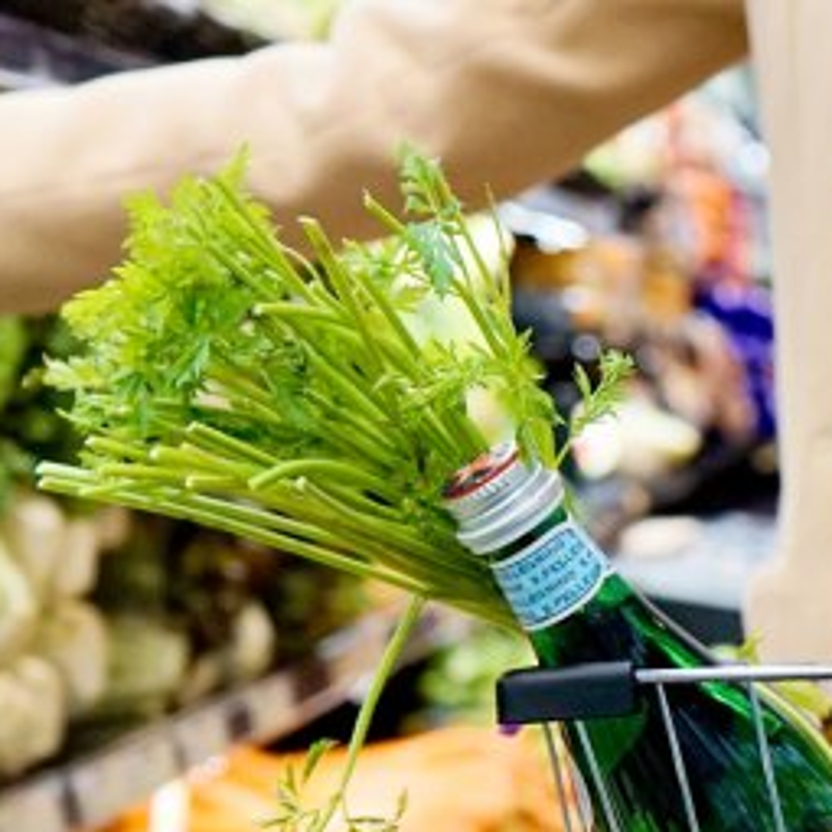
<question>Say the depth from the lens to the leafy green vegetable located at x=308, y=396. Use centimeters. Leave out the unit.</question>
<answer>105.8</answer>
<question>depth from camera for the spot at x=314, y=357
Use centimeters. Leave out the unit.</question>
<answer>104.9</answer>
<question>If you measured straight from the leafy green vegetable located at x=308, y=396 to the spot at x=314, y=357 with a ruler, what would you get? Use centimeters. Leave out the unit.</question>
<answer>1.4</answer>
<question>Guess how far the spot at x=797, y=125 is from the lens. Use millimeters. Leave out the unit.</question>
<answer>1600</answer>
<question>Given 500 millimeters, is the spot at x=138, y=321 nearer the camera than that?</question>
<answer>no</answer>
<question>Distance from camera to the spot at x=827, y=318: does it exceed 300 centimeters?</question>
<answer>no</answer>
